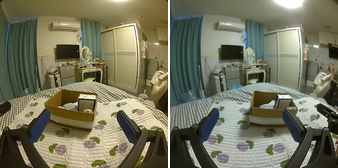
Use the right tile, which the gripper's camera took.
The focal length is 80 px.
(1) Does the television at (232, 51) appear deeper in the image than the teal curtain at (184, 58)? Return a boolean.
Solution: True
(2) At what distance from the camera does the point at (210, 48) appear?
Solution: I'd estimate 174 centimeters.
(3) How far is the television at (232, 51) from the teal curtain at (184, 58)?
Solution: Best guess: 136 centimeters.
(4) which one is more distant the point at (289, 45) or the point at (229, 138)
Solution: The farther one is the point at (289, 45).
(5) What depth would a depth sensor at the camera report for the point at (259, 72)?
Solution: Looks like 246 centimeters.
